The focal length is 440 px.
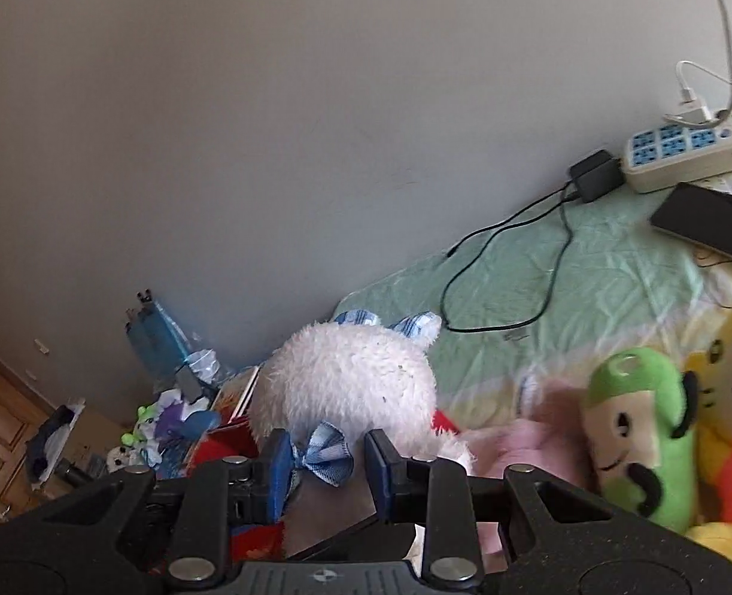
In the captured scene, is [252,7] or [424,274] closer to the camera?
[252,7]

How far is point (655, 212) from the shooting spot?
1.255ft

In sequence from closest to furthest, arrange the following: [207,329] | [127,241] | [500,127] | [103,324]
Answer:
[500,127] < [127,241] < [207,329] < [103,324]

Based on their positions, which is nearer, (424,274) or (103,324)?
(424,274)

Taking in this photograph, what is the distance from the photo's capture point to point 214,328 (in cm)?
103.7

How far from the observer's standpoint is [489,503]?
8.6 centimetres

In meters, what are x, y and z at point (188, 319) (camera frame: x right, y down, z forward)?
(-0.435, 0.052, 1.041)

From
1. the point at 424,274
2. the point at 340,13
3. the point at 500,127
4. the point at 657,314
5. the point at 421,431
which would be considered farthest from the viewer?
the point at 424,274

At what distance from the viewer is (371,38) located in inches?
20.18

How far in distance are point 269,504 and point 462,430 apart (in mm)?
330

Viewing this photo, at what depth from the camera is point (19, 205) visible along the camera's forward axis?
3.085 feet

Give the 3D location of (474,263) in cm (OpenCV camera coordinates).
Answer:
(14.6, -4.6, 59.2)

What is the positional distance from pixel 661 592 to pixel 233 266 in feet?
2.933

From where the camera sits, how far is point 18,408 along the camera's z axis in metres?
1.972

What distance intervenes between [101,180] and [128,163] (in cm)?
10.9

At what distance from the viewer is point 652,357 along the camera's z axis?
21.2cm

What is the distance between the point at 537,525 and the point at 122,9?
80.3 cm

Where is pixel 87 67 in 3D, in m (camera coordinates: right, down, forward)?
(-0.491, -0.434, 0.619)

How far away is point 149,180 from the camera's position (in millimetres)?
776

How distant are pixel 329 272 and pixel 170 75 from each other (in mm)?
449

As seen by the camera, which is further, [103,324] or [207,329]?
[103,324]

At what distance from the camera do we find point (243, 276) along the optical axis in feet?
2.910

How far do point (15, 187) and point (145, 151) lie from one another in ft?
1.790
